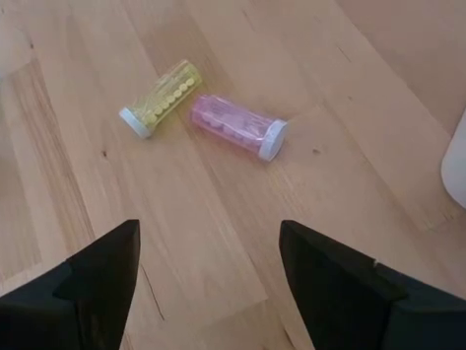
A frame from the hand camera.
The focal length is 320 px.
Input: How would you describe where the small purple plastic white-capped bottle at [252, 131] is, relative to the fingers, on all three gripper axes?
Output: 32 millimetres to the right / 12 millimetres up / 106 millimetres forward
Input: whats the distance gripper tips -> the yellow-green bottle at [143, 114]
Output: 142 millimetres
